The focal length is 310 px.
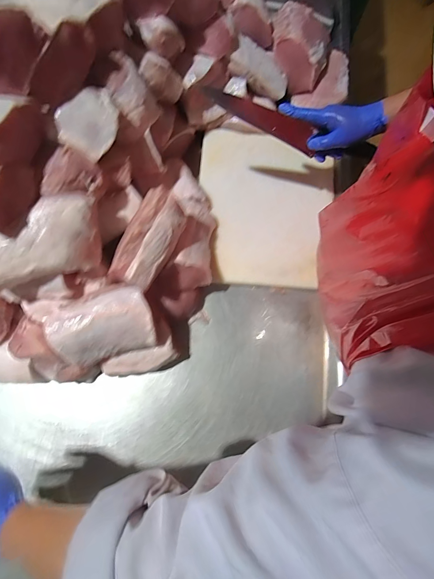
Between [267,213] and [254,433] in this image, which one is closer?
[254,433]

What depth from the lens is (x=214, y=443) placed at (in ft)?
1.96

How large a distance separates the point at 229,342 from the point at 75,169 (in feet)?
1.39

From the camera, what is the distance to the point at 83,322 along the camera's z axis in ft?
1.64

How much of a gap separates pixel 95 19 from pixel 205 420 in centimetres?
69.6

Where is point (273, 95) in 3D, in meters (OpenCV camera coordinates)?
(0.130, -0.445, 0.700)

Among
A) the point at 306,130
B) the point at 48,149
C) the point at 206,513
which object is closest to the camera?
the point at 206,513

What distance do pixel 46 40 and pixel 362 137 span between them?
49.6 cm

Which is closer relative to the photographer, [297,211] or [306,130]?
[306,130]

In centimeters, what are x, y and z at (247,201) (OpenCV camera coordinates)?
(6.9, -19.9, 69.3)

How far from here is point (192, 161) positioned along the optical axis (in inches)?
30.20

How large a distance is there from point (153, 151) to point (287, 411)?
1.881 feet

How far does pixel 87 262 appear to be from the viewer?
499mm

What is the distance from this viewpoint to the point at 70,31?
42.7 cm

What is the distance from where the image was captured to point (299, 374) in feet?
2.10

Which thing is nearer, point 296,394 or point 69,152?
point 69,152

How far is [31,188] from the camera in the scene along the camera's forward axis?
1.508 feet

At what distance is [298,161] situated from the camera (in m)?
0.70

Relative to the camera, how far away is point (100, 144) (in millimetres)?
480

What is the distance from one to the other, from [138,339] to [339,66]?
2.543 ft

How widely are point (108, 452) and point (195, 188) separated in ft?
1.84

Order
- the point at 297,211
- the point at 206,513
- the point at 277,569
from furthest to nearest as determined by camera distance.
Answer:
the point at 297,211
the point at 206,513
the point at 277,569

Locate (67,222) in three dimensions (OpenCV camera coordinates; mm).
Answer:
(-226, -101, 461)
